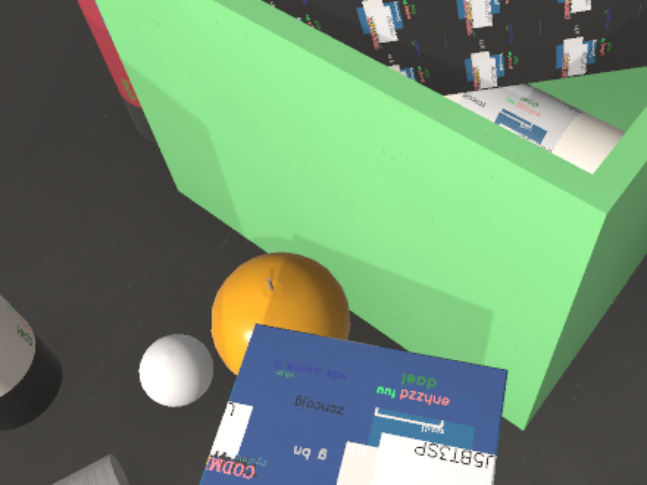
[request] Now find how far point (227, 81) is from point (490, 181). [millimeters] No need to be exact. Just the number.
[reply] 157
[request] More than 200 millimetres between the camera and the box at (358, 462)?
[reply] yep
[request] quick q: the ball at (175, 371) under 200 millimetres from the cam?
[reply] nope
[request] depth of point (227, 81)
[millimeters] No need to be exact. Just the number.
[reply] 367
